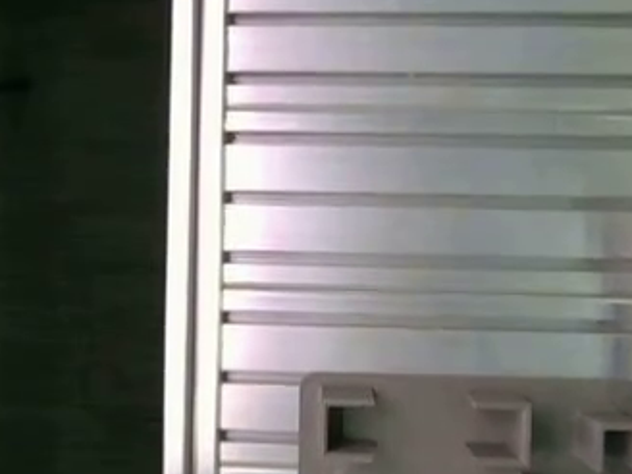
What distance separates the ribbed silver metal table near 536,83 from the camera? 50.4 centimeters
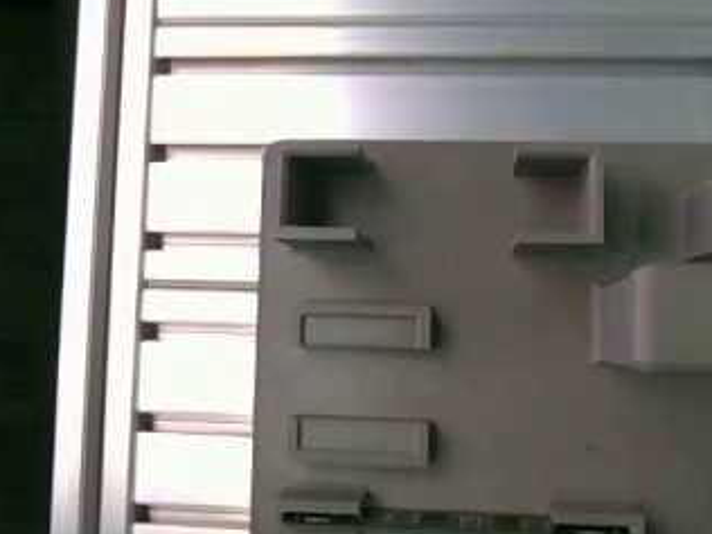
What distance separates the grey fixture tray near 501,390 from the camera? 36.7 centimeters
